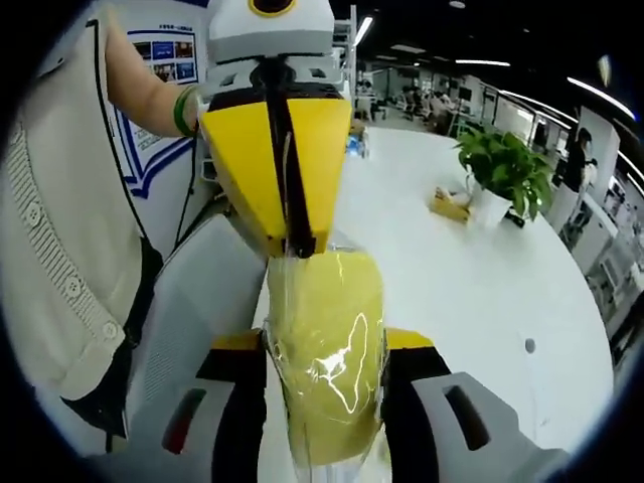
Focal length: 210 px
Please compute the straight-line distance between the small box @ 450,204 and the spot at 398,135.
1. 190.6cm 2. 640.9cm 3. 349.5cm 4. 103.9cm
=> 4
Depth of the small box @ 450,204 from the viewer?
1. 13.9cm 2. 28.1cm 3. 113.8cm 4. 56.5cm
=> 4
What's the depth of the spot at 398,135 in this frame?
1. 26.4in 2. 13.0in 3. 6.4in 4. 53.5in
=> 4
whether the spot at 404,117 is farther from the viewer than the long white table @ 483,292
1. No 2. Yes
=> 2
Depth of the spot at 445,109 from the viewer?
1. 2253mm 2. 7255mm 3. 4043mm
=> 3
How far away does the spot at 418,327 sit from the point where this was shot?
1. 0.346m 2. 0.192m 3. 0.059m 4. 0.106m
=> 1
